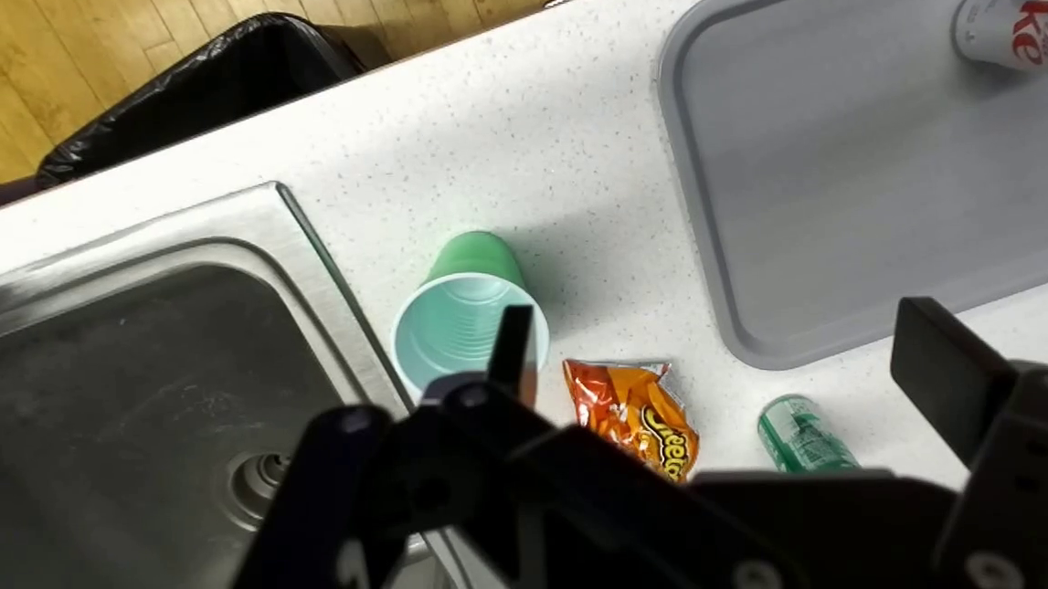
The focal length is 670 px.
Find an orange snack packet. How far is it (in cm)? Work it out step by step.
Location: (630, 409)
Opposite edges: (568, 359), (697, 438)
Apparent size = √((697 - 568)² + (438 - 359)²) = 151 px
True size ≈ 11.7 cm
Distance from the camera = focal length · true size / apparent size = 670 · 11.7 / 151 = 51.9 cm
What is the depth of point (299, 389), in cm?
64.5
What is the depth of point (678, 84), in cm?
45.8
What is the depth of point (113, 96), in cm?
122.6
